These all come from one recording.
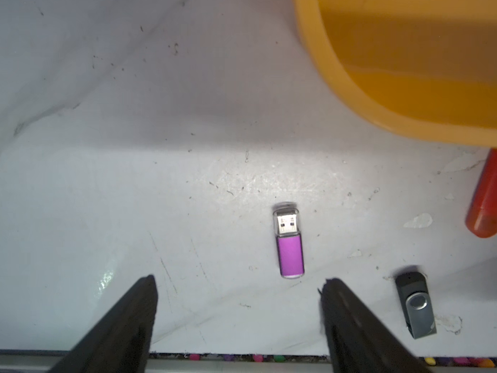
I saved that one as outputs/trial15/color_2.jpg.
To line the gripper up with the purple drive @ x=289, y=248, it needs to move 3 cm to the right.
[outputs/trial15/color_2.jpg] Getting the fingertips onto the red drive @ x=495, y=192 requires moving 15 cm to the right, 0 cm up and 6 cm forward.
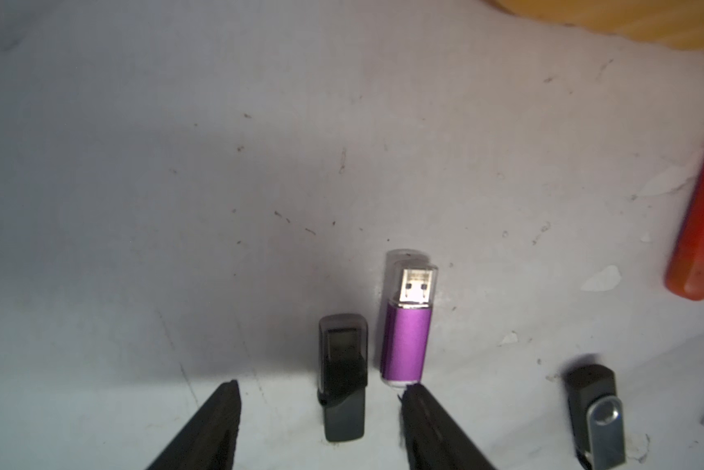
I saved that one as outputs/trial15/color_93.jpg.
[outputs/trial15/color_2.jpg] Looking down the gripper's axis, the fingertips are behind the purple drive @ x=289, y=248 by 6 cm.
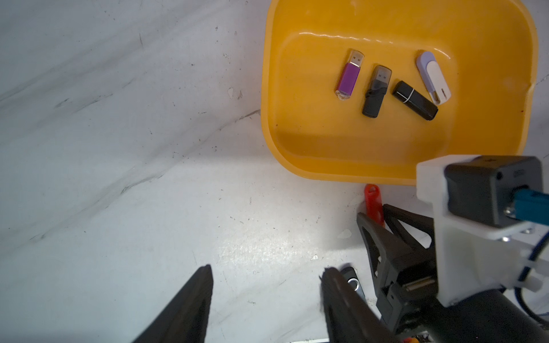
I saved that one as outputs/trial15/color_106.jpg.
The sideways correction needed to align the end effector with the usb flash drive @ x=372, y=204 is 12 cm to the right.
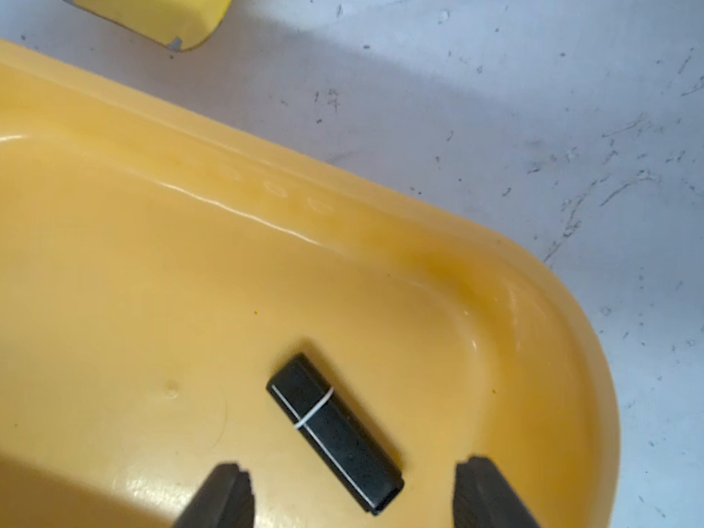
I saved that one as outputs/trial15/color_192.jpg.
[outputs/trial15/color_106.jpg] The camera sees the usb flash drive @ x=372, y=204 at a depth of 23 cm.
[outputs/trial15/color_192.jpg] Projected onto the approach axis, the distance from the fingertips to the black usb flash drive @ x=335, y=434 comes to 6 cm.
